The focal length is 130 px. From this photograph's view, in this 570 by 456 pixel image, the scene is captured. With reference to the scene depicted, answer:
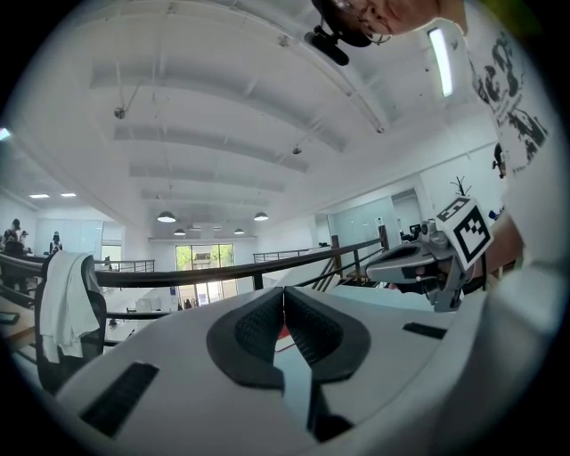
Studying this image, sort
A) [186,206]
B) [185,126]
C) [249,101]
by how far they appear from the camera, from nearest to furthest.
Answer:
1. [249,101]
2. [185,126]
3. [186,206]

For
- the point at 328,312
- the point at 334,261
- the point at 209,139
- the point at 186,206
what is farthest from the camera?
the point at 186,206

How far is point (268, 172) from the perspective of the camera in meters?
4.078

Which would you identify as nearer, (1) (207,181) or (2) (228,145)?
(2) (228,145)

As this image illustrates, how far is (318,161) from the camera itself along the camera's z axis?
3886 millimetres

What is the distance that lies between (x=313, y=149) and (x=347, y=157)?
952 millimetres

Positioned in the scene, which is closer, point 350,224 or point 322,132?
point 322,132

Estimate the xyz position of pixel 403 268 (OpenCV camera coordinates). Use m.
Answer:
(0.158, 0.058, 0.134)

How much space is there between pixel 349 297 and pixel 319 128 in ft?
10.595

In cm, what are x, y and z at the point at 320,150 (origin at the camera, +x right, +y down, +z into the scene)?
(105.7, -204.9, 338.0)

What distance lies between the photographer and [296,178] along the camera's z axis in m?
4.607

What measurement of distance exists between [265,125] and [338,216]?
405.4 centimetres

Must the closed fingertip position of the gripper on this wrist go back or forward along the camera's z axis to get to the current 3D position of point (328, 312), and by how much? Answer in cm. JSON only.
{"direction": "back", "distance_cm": 4.7}

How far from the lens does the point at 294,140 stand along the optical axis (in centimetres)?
298.5

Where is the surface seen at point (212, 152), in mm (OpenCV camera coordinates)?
(-1747, -1792, 2886)

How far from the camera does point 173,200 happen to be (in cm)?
371.2

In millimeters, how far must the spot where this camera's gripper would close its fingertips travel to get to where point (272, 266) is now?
804

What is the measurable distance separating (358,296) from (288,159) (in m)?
3.823

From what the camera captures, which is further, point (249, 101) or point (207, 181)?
point (207, 181)

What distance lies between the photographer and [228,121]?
224.0 centimetres

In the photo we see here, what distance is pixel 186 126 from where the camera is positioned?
2027 millimetres

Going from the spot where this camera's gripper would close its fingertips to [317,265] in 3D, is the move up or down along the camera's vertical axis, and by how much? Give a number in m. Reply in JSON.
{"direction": "down", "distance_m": 1.010}

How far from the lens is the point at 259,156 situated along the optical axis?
10.746 feet

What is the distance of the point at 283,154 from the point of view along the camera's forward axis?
347.6cm

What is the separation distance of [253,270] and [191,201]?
173.91 inches

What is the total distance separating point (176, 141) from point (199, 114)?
32.38 inches

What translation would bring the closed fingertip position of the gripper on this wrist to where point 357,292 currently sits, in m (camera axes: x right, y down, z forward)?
(0.469, 0.382, 0.617)
